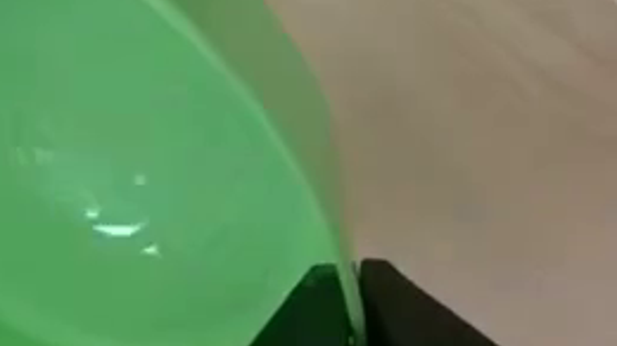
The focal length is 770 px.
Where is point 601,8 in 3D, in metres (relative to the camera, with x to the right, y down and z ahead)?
(0.053, -0.030, 0.143)

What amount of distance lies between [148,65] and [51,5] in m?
0.019

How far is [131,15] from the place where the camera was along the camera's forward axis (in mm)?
124

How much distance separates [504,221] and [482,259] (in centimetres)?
1.0

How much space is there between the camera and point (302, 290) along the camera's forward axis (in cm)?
9.6

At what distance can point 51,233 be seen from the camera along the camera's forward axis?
0.151 meters

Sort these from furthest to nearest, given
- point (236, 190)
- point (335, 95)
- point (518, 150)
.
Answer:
point (335, 95) → point (518, 150) → point (236, 190)

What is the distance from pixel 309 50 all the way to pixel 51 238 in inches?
2.85

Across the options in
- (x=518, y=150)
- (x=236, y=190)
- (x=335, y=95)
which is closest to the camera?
(x=236, y=190)

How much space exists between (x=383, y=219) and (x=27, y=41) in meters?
0.087

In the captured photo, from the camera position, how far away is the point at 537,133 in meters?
0.155

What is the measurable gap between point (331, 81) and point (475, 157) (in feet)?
0.125

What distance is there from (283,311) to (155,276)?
6.6 cm

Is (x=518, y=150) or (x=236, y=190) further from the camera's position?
(x=518, y=150)

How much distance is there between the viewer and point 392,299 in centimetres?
9.3

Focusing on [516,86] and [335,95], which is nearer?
[516,86]

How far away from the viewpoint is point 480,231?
0.166 metres

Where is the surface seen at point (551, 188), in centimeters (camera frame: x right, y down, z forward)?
(4.8, 0.3, 15.5)

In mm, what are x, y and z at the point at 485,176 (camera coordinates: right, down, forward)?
(36, 1, 163)

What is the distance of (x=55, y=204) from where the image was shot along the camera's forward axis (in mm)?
149

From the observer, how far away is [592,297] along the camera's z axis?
155 mm

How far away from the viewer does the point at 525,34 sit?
0.152m
